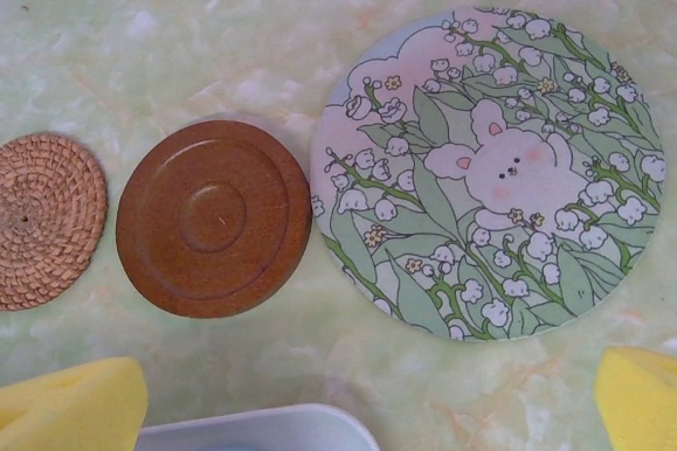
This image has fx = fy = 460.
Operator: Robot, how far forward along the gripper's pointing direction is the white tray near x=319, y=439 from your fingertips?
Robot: Approx. 3.0 in.
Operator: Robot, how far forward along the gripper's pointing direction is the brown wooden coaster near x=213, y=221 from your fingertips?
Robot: Approx. 5.9 in.
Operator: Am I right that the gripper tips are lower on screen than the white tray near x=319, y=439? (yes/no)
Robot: No.
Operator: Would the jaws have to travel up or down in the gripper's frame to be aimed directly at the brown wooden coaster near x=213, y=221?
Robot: It's down in the gripper's frame.
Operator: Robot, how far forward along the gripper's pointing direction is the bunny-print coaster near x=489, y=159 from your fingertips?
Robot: Approx. 6.0 in.
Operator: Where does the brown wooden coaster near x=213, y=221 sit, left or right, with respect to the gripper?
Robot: That's left.
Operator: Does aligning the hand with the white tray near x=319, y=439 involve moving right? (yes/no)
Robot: No
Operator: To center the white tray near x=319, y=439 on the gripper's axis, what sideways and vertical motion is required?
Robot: It's 0.8 in to the left and 4.7 in down in the gripper's frame.
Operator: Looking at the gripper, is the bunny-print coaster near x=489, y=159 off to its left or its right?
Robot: Right, as far as I can tell.
